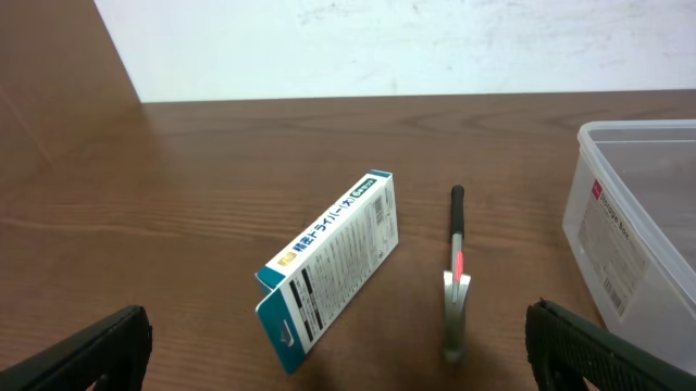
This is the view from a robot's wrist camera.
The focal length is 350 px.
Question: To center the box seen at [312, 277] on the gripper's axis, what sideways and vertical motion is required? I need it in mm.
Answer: Left 24 mm and down 77 mm.

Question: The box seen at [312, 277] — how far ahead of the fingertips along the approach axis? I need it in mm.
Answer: Around 112 mm.

